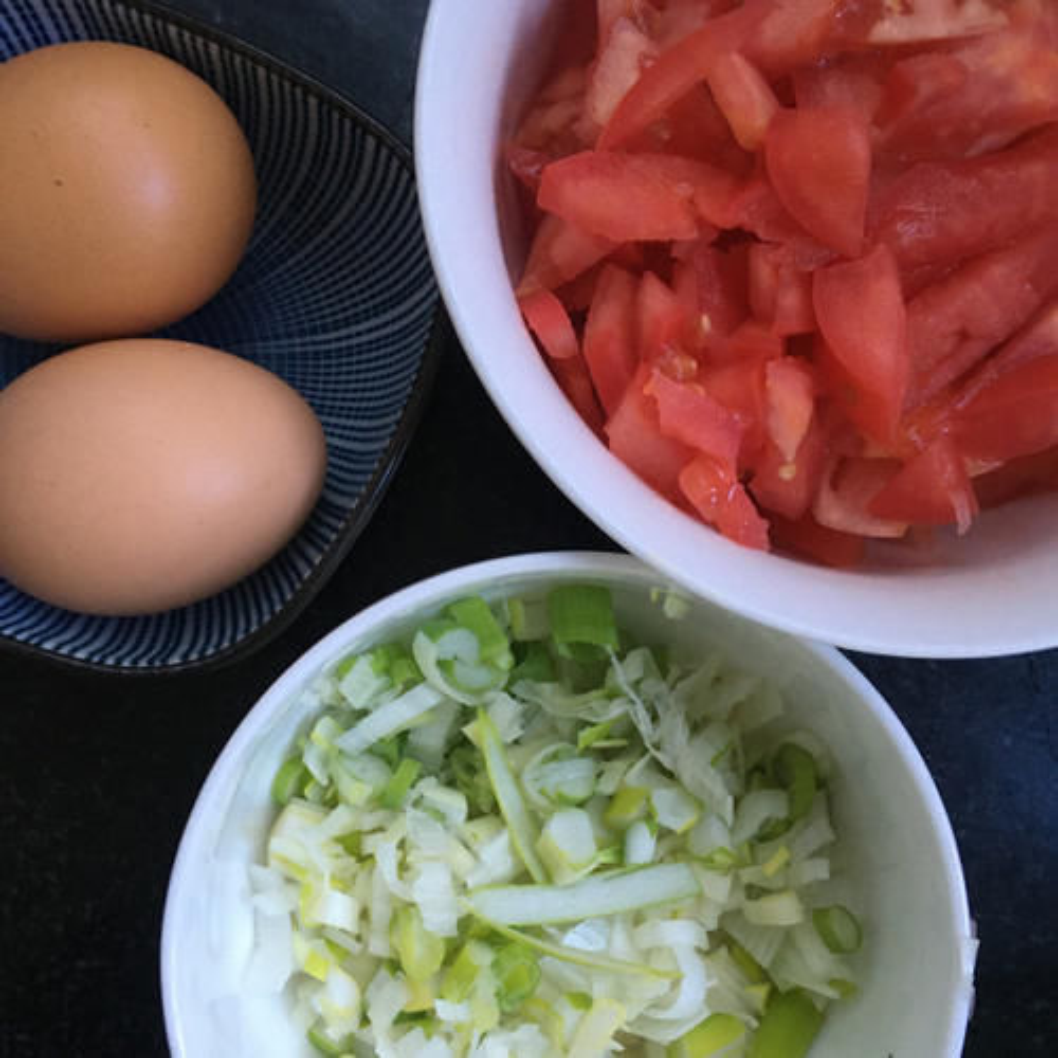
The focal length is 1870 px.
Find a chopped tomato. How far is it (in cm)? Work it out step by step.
Pixel: (864, 339)
Endpoints: (853, 261), (881, 441)
Span in the image = sqrt((881 - 853)^2 + (441 - 261)^2) = 182 px
True span: about 2.8 cm
Depth = focal length * true span / span in the image = 1870 * 2.8 / 182 = 28.8 cm
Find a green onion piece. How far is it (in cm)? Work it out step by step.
Pixel: (585, 896)
Endpoints: (470, 908), (697, 881)
Span in the image = sqrt((697 - 470)^2 + (908 - 881)^2) = 229 px
True span: about 4.0 cm
Depth = focal length * true span / span in the image = 1870 * 4.0 / 229 = 32.7 cm
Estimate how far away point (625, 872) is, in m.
0.331
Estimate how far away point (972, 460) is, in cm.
30.3
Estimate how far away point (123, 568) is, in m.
0.330
